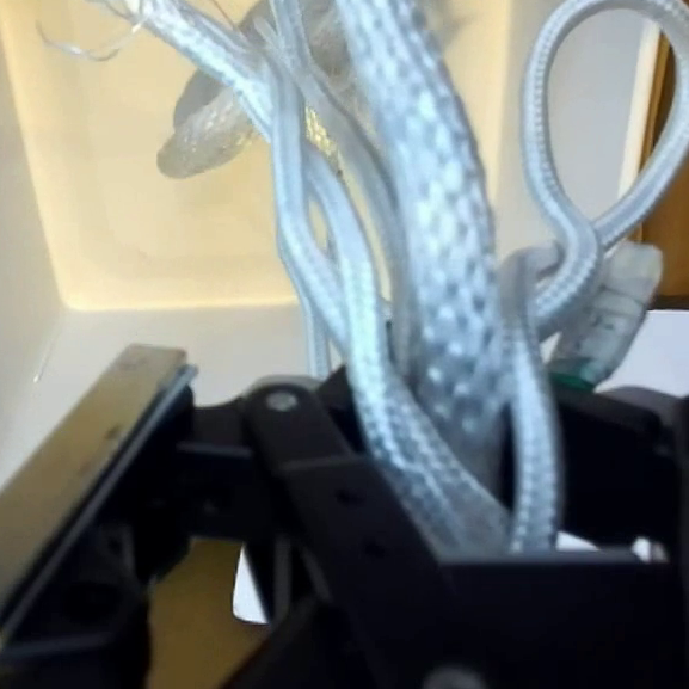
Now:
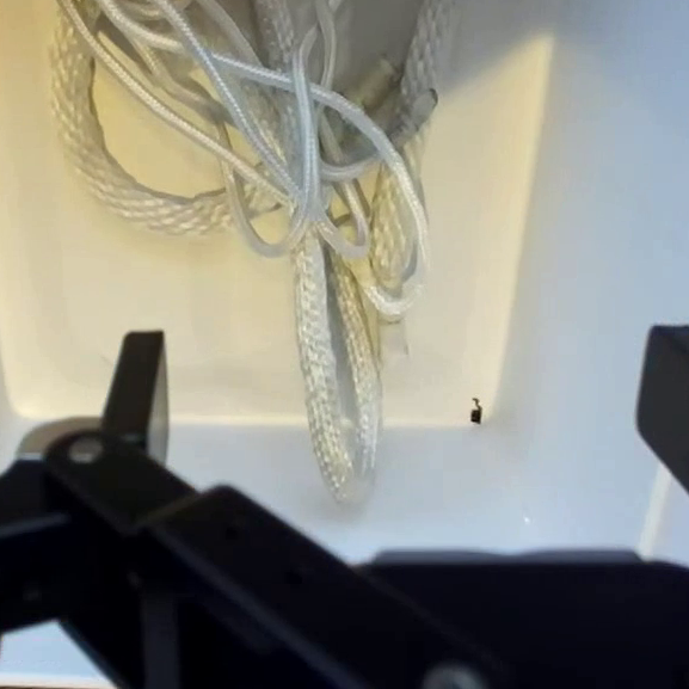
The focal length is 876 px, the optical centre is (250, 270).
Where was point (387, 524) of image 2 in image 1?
hidden
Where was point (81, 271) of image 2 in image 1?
[115, 177]
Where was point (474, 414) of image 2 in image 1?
hidden
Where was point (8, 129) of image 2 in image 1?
[43, 54]
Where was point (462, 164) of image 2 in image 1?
[443, 56]
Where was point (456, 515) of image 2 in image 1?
hidden
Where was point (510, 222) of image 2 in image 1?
[489, 106]
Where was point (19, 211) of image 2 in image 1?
[58, 127]
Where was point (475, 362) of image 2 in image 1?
hidden
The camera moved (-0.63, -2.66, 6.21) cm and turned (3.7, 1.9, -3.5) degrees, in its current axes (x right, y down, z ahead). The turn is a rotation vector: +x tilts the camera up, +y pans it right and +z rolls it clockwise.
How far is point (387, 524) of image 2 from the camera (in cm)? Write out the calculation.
Same point in image 1: hidden, so can't triangulate
Estimated depth ≈ 42.0 cm
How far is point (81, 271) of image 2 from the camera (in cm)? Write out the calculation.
Same point in image 1: (115, 177)
Lens distortion: small
Without the rotation = (115, 177) rotated by (-3.7, -1.9, 3.5) degrees = (90, 225)
Disparity in y = 225 - 271 = -46 px
Pixels from centre = 225 - 270 = -45 px
Depth = (focal length · move down - pixels from centre · move ahead) / disparity = (876 · (-2.66) - (-45) · 6.21) / (-46) = (-2330.16 - (-279.45)) / (-46) = -2050.71 / (-46) = 44.6 cm
